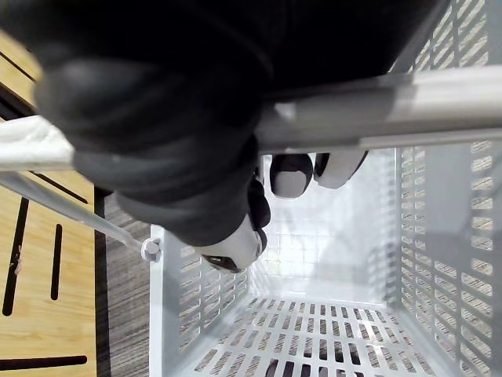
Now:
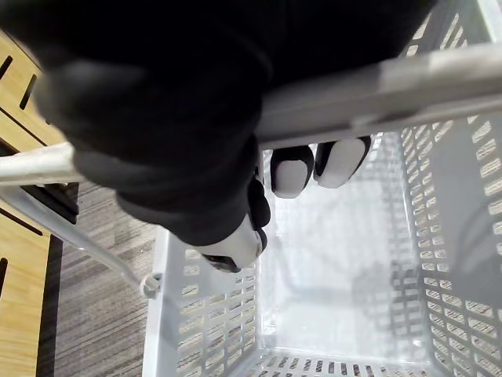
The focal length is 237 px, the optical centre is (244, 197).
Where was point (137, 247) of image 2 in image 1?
hidden
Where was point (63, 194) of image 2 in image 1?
hidden
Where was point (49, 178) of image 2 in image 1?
moved
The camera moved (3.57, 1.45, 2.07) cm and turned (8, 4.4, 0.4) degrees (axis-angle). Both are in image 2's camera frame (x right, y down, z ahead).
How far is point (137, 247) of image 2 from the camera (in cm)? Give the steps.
Same point in image 1: hidden, so can't triangulate
Depth ≈ 76.0 cm
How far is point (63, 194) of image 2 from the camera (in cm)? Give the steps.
Same point in image 1: hidden, so can't triangulate
Depth ≈ 88.2 cm
